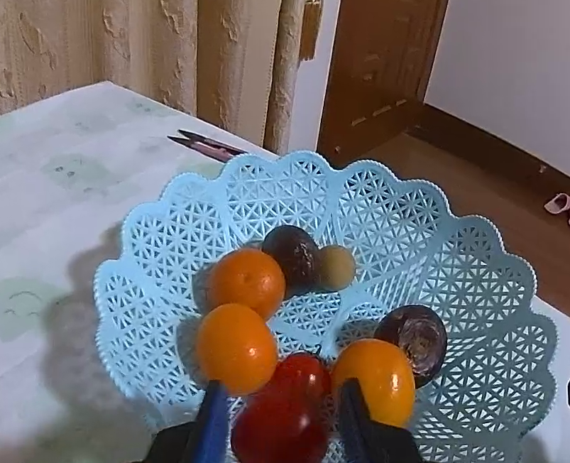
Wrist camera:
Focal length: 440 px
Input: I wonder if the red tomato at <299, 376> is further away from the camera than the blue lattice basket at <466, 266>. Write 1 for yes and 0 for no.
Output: 0
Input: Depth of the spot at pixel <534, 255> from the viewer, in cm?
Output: 163.0
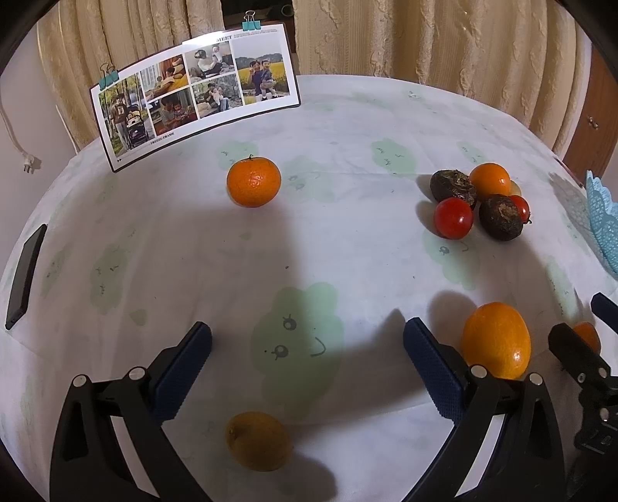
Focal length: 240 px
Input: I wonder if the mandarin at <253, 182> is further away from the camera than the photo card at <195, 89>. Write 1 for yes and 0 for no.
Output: 0
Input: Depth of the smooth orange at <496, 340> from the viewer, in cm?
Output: 7.8
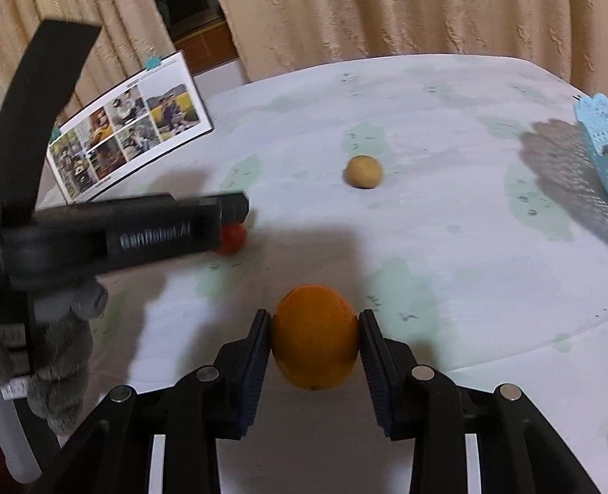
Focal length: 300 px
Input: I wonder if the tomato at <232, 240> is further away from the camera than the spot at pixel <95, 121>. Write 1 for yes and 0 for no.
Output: 0
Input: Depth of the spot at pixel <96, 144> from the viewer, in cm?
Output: 36.8
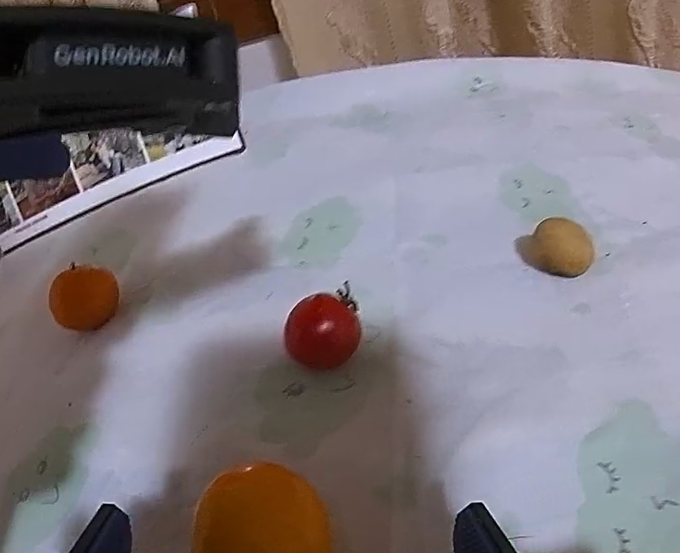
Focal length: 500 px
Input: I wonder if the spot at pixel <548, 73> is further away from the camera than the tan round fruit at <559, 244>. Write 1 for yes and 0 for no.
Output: 1
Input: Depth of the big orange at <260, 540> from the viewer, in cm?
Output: 10.1
